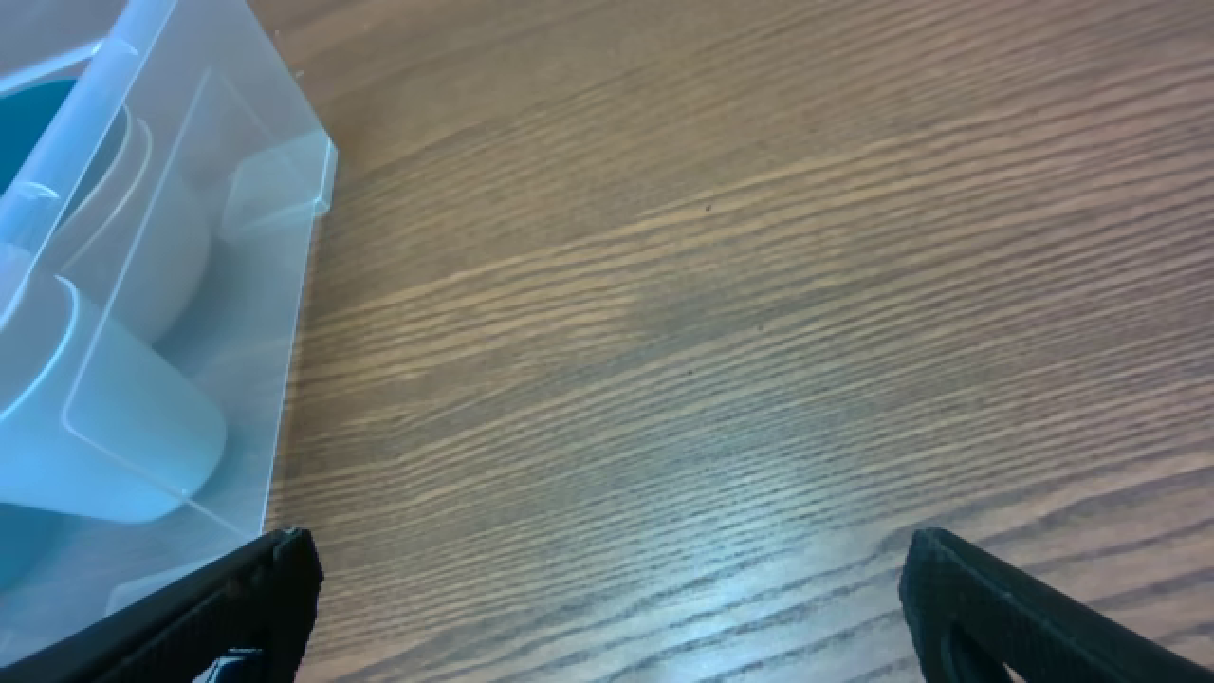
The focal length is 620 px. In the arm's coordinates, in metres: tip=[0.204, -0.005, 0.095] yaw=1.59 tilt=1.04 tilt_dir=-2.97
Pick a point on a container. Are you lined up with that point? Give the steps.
Container: pixel (165, 179)
Going straight down, the gripper lands at: (693, 656)
Offset right in the picture ≈ -0.179 m
Offset up in the picture ≈ 0.156 m
Picture right, in the arm's axes = (cos(yaw), sin(yaw)) = (cos(1.59), sin(1.59)) = (-0.019, 1.000)
Picture up, in the arm's axes = (-sin(yaw), cos(yaw)) = (-1.000, -0.019)
Move = offset right · picture right + offset up · picture up = -0.179 · (-0.019, 1.000) + 0.156 · (-1.000, -0.019) = (-0.153, -0.182) m
Target = tip + move = (0.204, -0.005) + (-0.153, -0.182) = (0.051, -0.187) m
Length of the move = √((-0.153)² + (-0.182)²) = 0.238 m
Lined up (within 0.02 m)? 0.238 ≥ 0.02, so no
